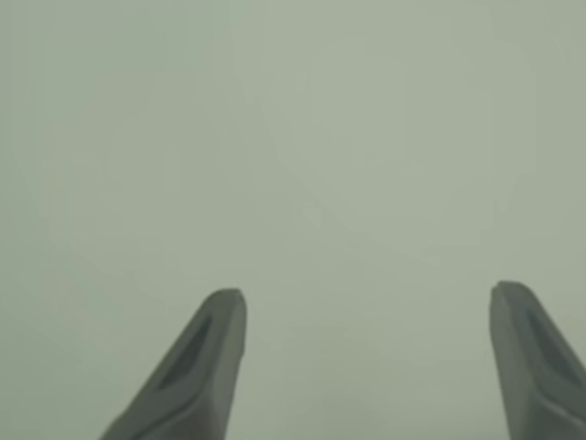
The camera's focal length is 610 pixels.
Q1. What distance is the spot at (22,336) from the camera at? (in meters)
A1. 0.63 meters

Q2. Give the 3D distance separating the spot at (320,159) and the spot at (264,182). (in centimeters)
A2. 5 centimeters

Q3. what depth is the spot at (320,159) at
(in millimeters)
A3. 520 millimeters

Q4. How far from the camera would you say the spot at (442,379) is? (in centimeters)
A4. 57 centimeters

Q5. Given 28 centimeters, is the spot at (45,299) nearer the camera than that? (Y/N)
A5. N

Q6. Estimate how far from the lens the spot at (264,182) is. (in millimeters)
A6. 536 millimeters

